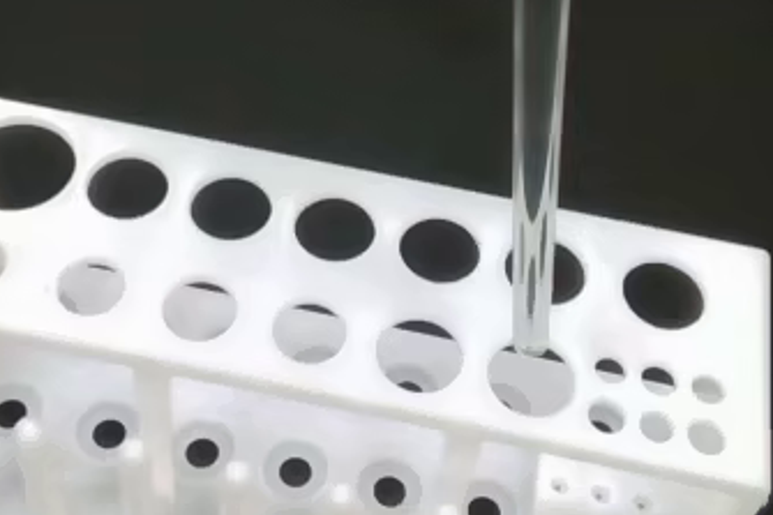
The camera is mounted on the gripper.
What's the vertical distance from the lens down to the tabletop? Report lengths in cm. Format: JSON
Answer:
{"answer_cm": 39.9}
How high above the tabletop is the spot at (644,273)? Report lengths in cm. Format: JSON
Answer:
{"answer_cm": 8.0}
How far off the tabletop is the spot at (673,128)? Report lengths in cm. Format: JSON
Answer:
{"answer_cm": 0.0}
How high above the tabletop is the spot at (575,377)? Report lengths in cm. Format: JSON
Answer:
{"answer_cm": 8.9}
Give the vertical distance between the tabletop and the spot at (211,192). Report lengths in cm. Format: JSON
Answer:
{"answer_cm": 7.5}
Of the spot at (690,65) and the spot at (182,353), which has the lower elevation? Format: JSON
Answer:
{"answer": "spot at (690,65)"}
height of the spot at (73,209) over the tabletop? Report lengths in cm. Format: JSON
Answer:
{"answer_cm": 8.8}
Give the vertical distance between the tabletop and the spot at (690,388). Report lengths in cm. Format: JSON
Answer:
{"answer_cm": 8.9}
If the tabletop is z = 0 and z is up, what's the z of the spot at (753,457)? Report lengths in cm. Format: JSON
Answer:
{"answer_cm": 8.9}
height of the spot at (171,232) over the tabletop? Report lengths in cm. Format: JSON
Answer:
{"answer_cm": 8.8}
